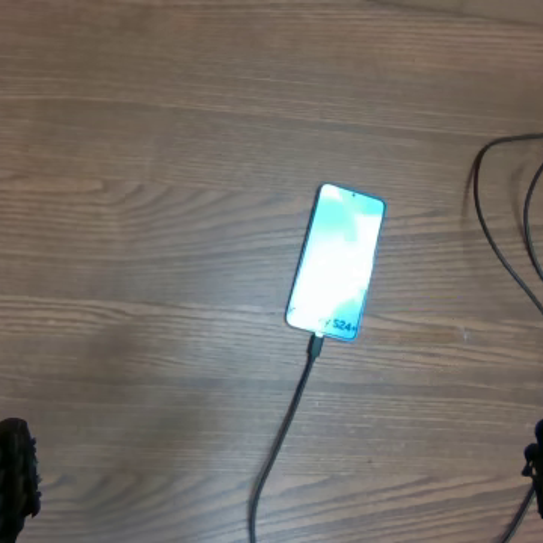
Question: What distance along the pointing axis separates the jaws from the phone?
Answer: 37.4 cm

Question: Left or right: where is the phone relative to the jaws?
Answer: right

